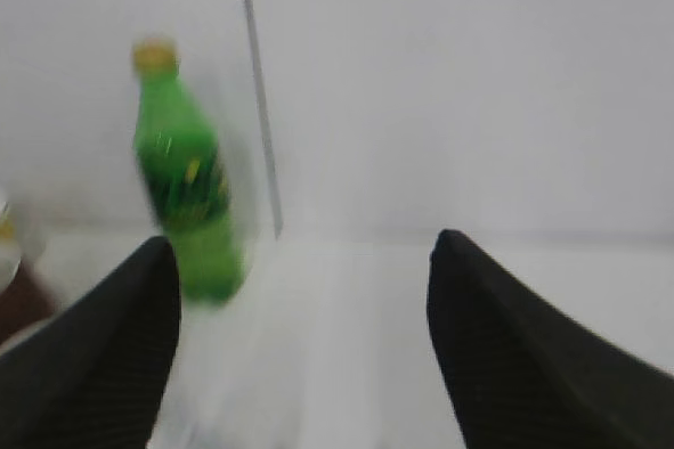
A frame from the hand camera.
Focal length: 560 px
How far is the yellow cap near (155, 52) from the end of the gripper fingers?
26.9 centimeters

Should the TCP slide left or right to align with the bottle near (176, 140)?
left

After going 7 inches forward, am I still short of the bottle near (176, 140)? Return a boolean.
true

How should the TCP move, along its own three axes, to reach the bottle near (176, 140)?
8.0 centimeters left; 6.4 centimeters down; 23.9 centimeters forward

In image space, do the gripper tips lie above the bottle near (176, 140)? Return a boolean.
false

